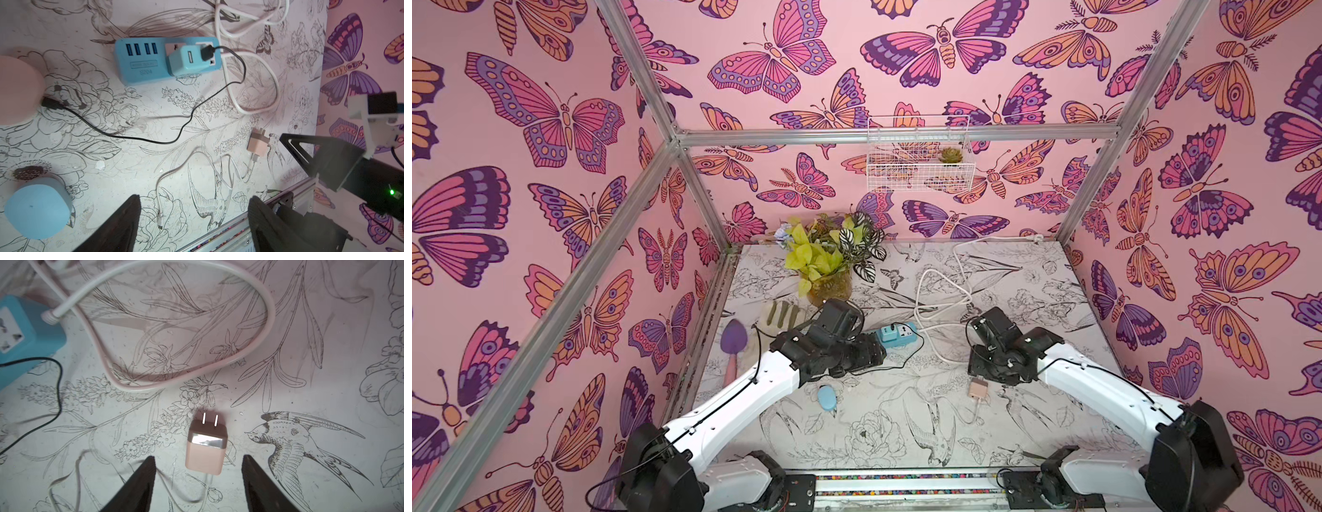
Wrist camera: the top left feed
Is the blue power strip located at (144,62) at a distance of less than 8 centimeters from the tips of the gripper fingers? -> No
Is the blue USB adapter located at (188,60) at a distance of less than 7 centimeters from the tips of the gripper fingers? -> No
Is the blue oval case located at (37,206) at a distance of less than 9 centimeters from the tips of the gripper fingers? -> No
